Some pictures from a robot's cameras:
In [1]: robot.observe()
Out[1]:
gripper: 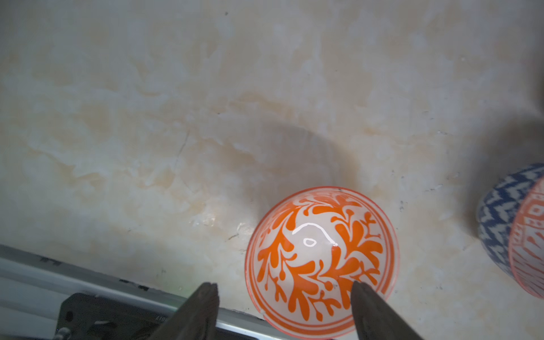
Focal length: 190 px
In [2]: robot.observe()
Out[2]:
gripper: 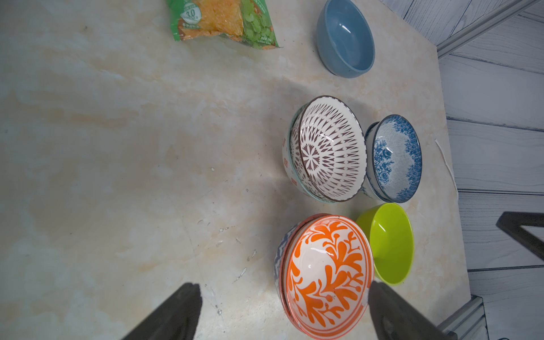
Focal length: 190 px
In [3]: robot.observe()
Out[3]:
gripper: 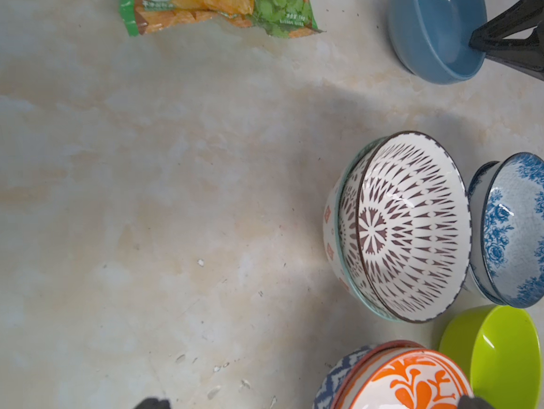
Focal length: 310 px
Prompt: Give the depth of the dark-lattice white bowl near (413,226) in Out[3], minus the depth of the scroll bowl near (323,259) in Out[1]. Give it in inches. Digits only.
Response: 2.8

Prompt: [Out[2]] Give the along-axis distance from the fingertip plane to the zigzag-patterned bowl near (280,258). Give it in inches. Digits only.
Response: 2.8

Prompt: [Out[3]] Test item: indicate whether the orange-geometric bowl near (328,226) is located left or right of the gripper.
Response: right

